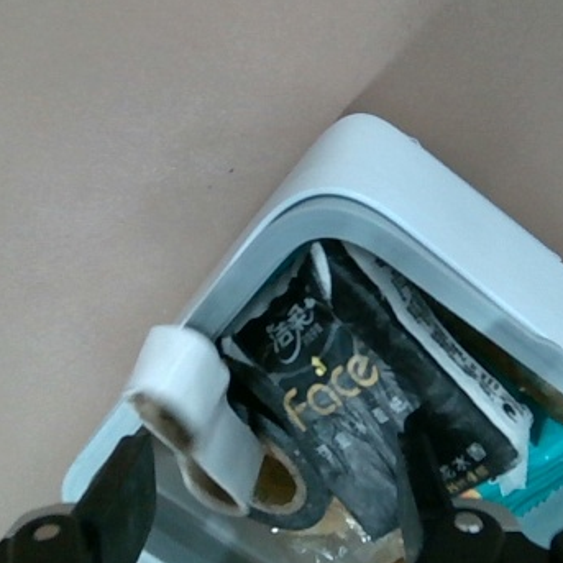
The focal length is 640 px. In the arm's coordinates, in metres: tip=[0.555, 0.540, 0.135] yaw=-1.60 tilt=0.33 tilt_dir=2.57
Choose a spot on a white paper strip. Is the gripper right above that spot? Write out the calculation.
White paper strip: pixel (186, 399)
Spot straight below the gripper: (283, 429)
Offset right in the picture: about -0.018 m
Offset up in the picture: about 0.025 m
Picture right, in the arm's axes = (cos(yaw), sin(yaw)) = (cos(-1.60), sin(-1.60)) = (-0.029, -1.000)
Picture up, in the arm's axes = (-sin(yaw), cos(yaw)) = (1.000, -0.029)
Move = offset right * picture right + offset up * picture up = -0.018 * (-0.029, -1.000) + 0.025 * (1.000, -0.029) = (0.026, 0.017) m
Target = tip + move = (0.555, 0.540) + (0.026, 0.017) = (0.581, 0.557) m
Distance to move = sqrt(0.026^2 + 0.017^2) = 0.031 m
Lined up (within 0.02 m)? 0.031 >= 0.02, so no
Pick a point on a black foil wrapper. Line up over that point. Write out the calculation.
Black foil wrapper: pixel (353, 399)
Spot straight below the gripper: (283, 429)
Offset right in the picture: about 0.020 m
Offset up in the picture: about 0.014 m
Picture right, in the arm's axes = (cos(yaw), sin(yaw)) = (cos(-1.60), sin(-1.60)) = (-0.029, -1.000)
Picture up, in the arm's axes = (-sin(yaw), cos(yaw)) = (1.000, -0.029)
Move = offset right * picture right + offset up * picture up = 0.020 * (-0.029, -1.000) + 0.014 * (1.000, -0.029) = (0.013, -0.020) m
Target = tip + move = (0.555, 0.540) + (0.013, -0.020) = (0.568, 0.520) m
Distance to move = sqrt(0.013^2 + (-0.020)^2) = 0.024 m
Lined up already (within 0.02 m)? 0.024 >= 0.02, so no
